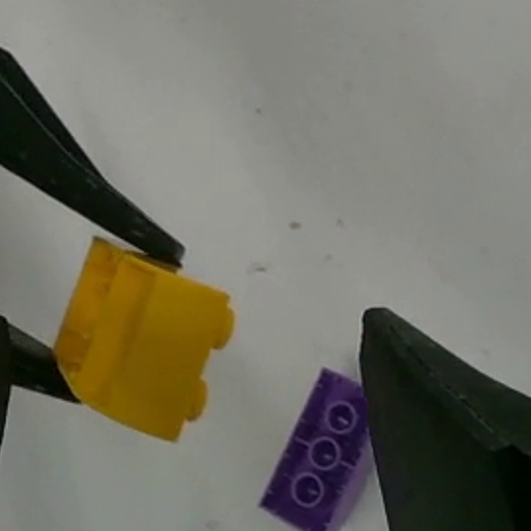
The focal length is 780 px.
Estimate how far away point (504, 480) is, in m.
0.074
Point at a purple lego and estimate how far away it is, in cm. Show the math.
Location: (320, 474)
Opposite edges: (291, 439), (366, 475)
Span in the image = sqrt((366 - 291)^2 + (475 - 439)^2) = 83 px
Actual span: about 3.3 cm
Distance = focal length * actual span / span in the image = 780 * 3.3 / 83 = 31.0 cm
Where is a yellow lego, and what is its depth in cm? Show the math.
Location: (141, 330)
Opposite edges: (112, 418), (169, 268)
Span in the image = sqrt((169 - 112)^2 + (418 - 268)^2) = 160 px
Actual span: about 3.2 cm
Distance = focal length * actual span / span in the image = 780 * 3.2 / 160 = 15.6 cm
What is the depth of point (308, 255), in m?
0.375
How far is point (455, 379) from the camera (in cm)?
10.4
